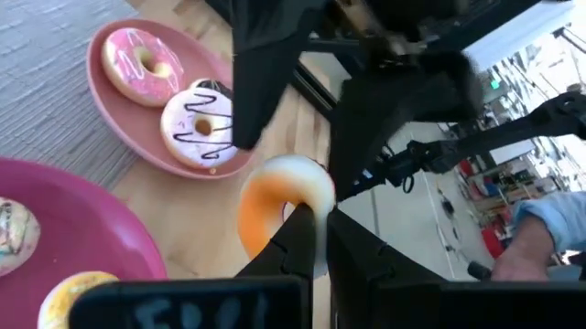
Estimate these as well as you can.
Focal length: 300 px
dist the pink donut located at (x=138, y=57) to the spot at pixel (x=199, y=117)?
8.3 cm

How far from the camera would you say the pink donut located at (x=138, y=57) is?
29.4 cm

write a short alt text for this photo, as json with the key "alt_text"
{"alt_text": "robot grippers near an orange and white donut, with plates of donuts on a wooden table"}

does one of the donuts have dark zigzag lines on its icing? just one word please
yes

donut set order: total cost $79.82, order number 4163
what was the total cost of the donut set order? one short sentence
the total cost was $79.82.

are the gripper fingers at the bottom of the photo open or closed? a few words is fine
closed or nearly closed

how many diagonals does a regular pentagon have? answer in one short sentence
a regular pentagon has five diagonals.

